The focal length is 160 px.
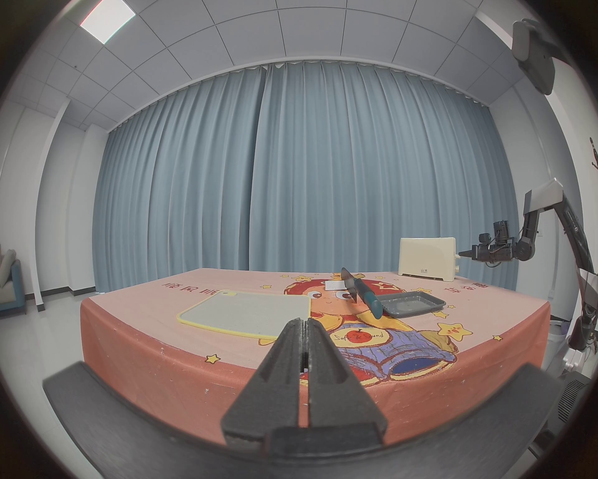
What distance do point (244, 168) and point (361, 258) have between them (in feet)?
3.809

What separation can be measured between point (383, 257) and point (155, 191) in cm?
226.7

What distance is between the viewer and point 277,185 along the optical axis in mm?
1197

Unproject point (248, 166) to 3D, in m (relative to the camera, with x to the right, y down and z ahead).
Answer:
(-0.418, -0.591, 1.223)

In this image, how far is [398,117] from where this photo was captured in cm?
114.4

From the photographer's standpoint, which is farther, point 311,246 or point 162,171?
point 162,171

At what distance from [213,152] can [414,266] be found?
5.561ft

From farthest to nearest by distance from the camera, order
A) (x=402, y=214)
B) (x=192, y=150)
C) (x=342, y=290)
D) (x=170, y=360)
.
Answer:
1. (x=192, y=150)
2. (x=402, y=214)
3. (x=342, y=290)
4. (x=170, y=360)

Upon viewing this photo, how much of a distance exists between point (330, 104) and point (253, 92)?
79.5cm

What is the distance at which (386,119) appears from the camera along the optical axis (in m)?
1.161

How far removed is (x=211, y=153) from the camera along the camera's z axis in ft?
4.159

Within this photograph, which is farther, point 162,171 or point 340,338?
point 162,171

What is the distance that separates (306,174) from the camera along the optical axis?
3.912ft

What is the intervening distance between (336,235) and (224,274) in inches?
32.32

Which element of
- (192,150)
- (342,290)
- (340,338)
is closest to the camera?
(340,338)

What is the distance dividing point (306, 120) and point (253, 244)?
112.9cm

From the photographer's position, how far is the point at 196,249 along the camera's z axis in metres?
1.310

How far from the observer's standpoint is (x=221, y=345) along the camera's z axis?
0.193 meters

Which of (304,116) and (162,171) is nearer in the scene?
(304,116)

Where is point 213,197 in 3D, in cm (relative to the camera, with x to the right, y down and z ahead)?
(-73.6, -34.9, 126.2)

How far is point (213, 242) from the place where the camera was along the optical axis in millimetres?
1260

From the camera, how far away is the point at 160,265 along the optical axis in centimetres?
132.1

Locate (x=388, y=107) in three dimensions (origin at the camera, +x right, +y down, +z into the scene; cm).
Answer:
(83.9, -123.9, 114.6)
